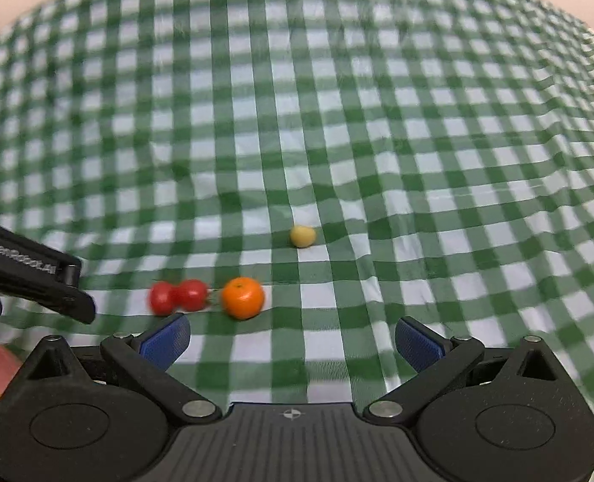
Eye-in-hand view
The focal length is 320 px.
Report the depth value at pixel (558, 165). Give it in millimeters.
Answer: 331 mm or so.
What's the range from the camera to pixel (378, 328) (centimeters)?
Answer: I'd estimate 26.3 cm.
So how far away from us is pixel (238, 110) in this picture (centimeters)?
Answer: Approximately 42.2 cm.
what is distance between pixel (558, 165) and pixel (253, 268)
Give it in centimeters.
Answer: 44.3 cm
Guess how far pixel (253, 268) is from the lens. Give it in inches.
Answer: About 13.1 in.
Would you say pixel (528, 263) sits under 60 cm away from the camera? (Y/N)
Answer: Y.
